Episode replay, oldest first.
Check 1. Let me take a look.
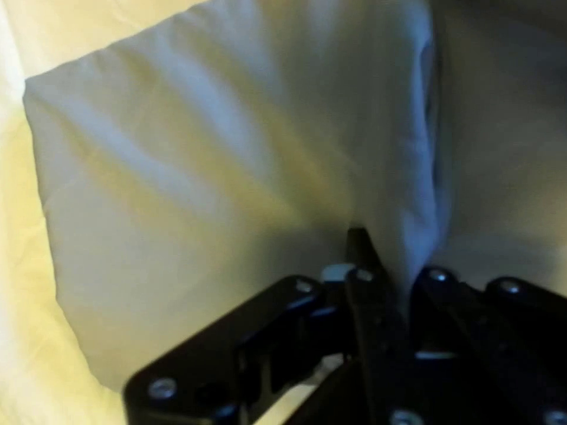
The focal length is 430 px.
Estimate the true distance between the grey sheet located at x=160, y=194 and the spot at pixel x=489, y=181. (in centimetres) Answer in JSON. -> {"estimate_cm": 14.9}
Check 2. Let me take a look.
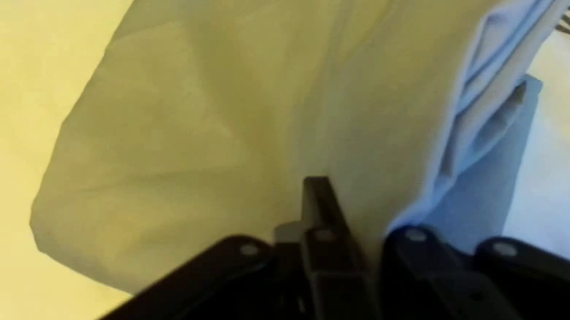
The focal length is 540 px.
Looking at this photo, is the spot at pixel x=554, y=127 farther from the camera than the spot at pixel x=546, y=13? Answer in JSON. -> {"estimate": true}
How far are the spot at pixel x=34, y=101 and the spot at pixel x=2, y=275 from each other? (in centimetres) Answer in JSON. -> {"estimate_cm": 10.9}
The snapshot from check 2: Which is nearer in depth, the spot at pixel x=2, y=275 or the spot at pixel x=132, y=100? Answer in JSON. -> {"estimate": "spot at pixel x=132, y=100"}
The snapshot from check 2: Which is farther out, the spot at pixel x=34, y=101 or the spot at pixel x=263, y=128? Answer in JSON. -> {"estimate": "spot at pixel x=34, y=101"}
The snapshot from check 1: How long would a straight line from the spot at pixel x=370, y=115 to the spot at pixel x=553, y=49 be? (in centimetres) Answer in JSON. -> {"estimate_cm": 7.3}
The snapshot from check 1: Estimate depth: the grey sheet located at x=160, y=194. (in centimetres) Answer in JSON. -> {"estimate_cm": 21.3}
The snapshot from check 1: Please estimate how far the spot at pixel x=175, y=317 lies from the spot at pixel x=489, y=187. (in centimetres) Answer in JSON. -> {"estimate_cm": 15.6}
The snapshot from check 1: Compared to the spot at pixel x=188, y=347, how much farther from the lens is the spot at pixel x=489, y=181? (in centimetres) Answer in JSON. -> {"estimate_cm": 8.0}
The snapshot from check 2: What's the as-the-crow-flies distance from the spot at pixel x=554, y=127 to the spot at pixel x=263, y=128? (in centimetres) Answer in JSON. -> {"estimate_cm": 22.6}
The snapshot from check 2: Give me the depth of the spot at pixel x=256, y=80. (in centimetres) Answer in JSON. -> {"estimate_cm": 19.8}
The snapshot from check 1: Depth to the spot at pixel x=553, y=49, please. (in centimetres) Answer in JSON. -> {"estimate_cm": 16.5}
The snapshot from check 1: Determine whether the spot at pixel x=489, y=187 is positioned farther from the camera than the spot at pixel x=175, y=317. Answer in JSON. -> {"estimate": false}
